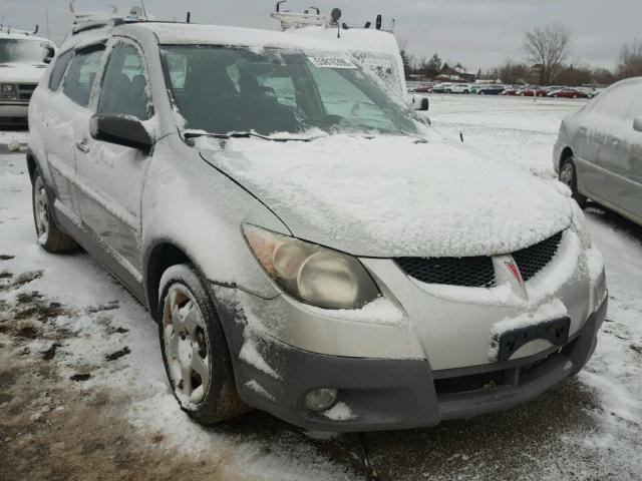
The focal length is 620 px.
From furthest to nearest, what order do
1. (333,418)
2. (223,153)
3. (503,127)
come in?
(503,127)
(223,153)
(333,418)

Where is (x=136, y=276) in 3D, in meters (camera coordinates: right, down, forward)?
(-0.87, 0.17, 2.95)

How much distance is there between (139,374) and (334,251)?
4.52 feet

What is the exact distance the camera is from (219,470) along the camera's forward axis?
89.1 inches

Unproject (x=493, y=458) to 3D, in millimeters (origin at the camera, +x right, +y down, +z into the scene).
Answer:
(656, 832, 2373)

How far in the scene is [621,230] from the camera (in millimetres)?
5934

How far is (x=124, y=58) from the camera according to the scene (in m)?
3.37

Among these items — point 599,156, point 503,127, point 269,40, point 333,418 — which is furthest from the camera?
point 503,127

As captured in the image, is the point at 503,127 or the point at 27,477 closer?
the point at 27,477

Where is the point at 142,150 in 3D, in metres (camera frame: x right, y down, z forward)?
(-0.81, -0.41, 2.83)

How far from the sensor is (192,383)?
2.52 metres

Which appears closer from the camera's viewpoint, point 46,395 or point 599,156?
point 46,395

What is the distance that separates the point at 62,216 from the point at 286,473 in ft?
8.43

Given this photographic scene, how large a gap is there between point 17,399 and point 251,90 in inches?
71.3

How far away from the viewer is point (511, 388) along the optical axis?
2211 millimetres

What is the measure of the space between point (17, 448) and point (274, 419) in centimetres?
99

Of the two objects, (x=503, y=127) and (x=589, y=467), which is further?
(x=503, y=127)

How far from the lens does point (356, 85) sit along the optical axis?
12.3 feet

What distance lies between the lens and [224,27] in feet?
11.9

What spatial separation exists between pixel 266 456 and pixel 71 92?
280cm

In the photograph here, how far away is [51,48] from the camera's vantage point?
1351 cm

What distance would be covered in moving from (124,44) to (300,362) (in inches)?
89.2

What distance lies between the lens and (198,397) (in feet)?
8.02
